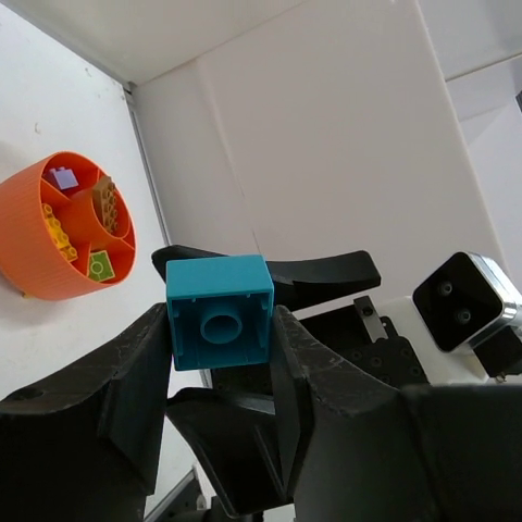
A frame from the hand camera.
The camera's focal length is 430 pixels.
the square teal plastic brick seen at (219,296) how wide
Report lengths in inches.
Something like 1.2 in.
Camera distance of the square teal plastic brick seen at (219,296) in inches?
That's 4.9 in.
